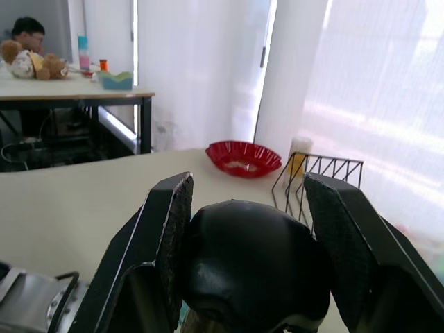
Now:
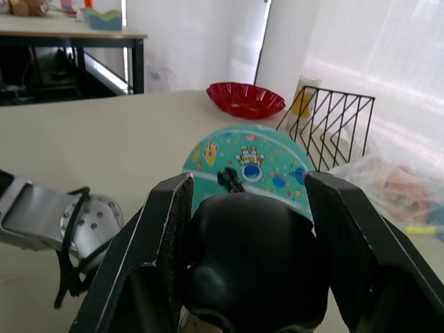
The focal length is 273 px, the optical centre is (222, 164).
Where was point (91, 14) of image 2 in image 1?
[105, 76]
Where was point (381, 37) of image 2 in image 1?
[367, 101]
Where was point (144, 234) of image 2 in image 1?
on the gripper
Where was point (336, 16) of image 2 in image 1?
[325, 82]
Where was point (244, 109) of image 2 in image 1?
[241, 169]
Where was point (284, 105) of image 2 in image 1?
[280, 164]
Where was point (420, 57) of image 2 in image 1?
[404, 120]
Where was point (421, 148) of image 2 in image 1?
[416, 207]
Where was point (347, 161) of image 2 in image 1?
hidden
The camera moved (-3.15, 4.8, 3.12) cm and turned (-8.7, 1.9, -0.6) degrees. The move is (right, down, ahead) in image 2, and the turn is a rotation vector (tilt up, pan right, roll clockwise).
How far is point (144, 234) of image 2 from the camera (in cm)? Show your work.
In image 1: it moves with the camera, so can't triangulate
Depth by eye ≈ 6.3 cm
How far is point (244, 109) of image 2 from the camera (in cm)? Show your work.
In image 1: (241, 169)
Lens distortion: small
Without the rotation = (241, 169) rotated by (8.7, -1.9, 0.6) degrees = (232, 128)
Shift in y = 128 - 109 = 19 px
Pixels from centre = 128 - 164 = -36 px
Depth = (focal length · move down - pixels from centre · move ahead) / shift = (273 · 4.8 - (-36) · 3.12) / 19 = (1310.4 - (-112.32)) / 19 = 1422.72 / 19 = 74.9 cm
